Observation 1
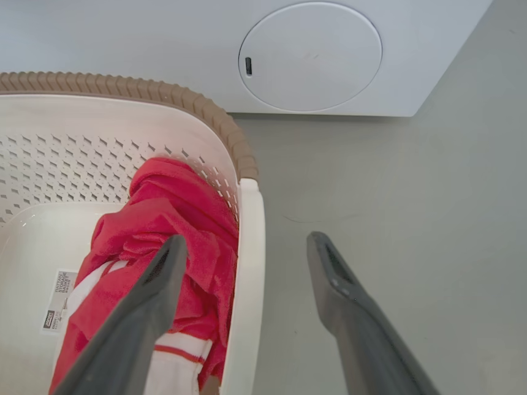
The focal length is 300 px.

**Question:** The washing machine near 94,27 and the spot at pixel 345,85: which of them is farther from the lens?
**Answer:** the spot at pixel 345,85

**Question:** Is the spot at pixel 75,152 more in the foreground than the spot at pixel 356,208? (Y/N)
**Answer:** Y

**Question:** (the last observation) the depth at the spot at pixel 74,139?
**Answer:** around 18.7 centimetres

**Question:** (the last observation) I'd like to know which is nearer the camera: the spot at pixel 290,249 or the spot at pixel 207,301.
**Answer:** the spot at pixel 207,301

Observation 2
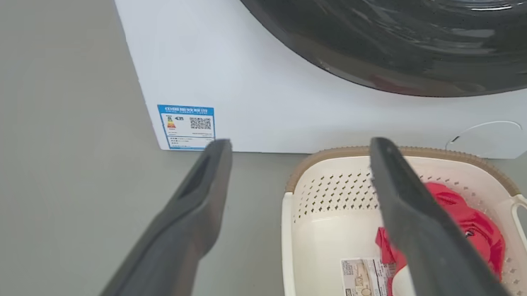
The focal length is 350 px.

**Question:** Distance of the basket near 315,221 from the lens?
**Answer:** around 50.2 centimetres

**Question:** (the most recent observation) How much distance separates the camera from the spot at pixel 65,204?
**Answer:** around 50.5 centimetres

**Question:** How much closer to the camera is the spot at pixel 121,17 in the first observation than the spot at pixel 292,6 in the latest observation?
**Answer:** 10.2 centimetres

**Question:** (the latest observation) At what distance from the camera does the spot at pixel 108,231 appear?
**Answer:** around 49.2 centimetres

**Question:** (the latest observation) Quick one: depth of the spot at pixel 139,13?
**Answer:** around 31.7 centimetres

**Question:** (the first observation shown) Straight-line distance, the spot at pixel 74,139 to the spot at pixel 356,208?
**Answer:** around 24.5 centimetres

